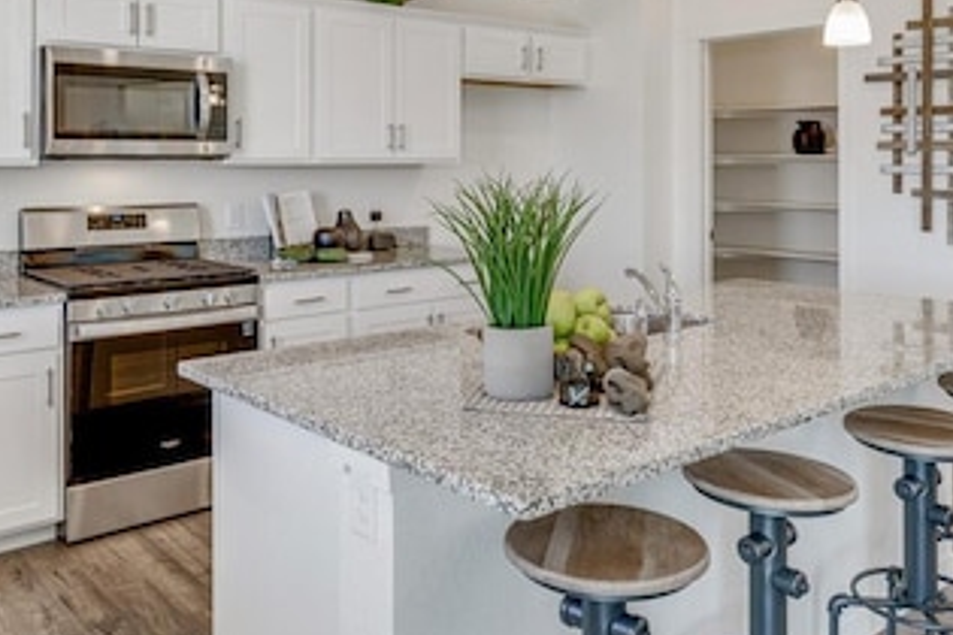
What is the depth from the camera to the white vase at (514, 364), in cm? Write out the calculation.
Opposite edges: (518, 327), (518, 402)
Actual span across the line of sight ≈ 14.5 cm
Span in pixels = 402 − 327 = 75 px
Focal length ≈ 970 px
Distance = focal length × actual span / span in pixels = 970 × 14.5 / 75 = 187.5 cm
